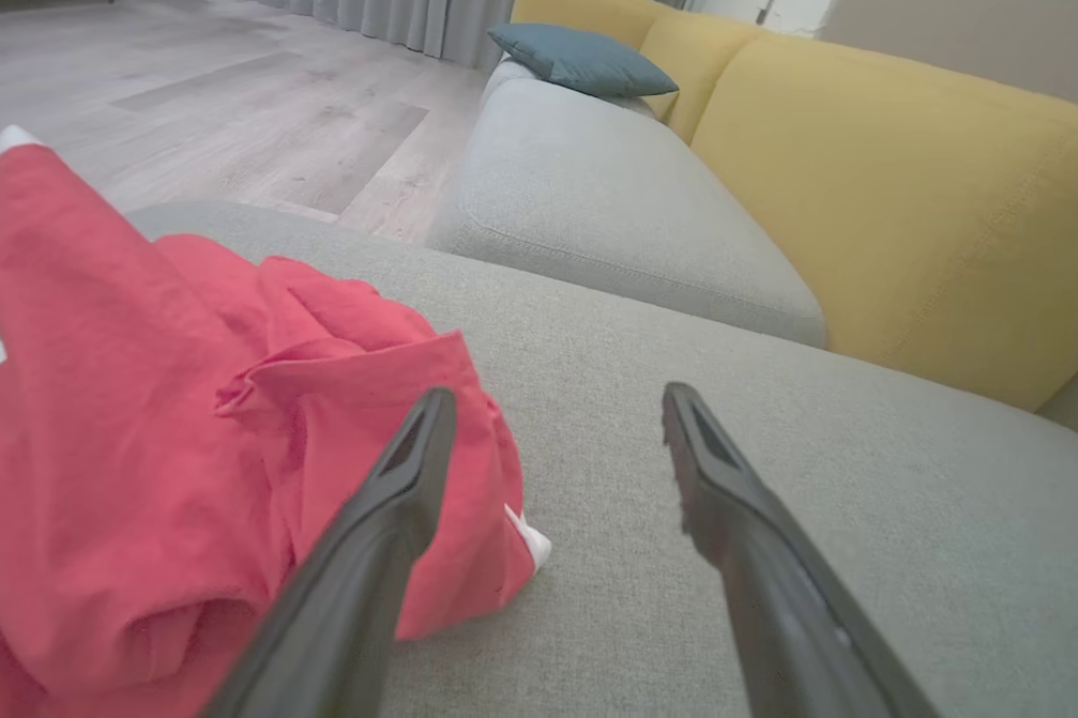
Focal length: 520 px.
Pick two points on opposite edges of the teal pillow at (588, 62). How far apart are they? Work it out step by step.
True size ≈ 65.1 cm
Edges: (488, 30), (676, 90)
Apparent size = √((676 - 488)² + (90 - 30)²) = 197 px
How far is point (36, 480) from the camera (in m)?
0.132
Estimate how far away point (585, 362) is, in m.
0.364
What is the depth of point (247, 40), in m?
2.287
